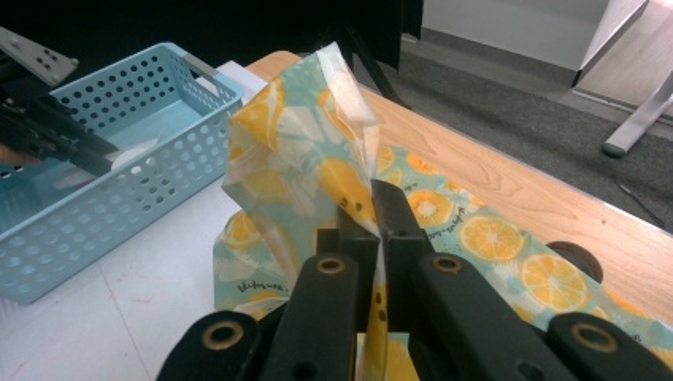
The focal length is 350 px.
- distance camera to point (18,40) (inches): 11.6
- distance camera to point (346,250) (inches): 3.1
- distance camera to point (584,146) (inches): 46.4
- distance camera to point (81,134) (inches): 14.3
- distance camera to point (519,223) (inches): 13.1
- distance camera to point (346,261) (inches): 2.8
